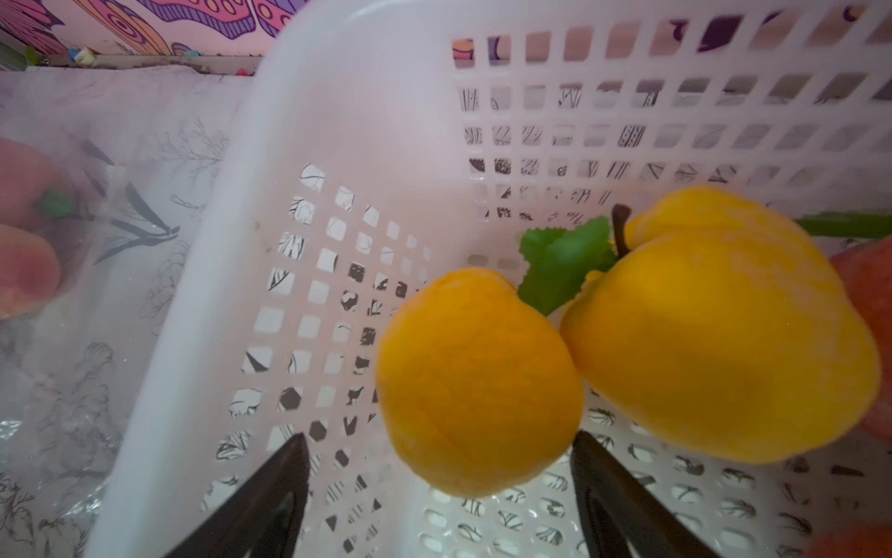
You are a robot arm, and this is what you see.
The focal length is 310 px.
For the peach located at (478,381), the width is 6 centimeters.
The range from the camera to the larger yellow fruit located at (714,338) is 7 centimeters.
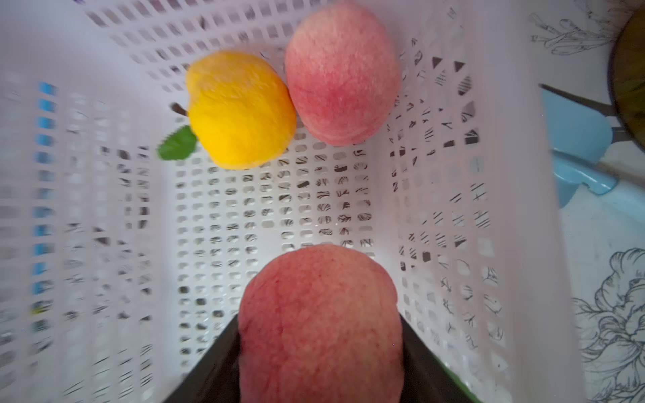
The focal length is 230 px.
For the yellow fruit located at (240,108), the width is 6 centimeters.
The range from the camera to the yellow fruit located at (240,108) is 13 centimeters.
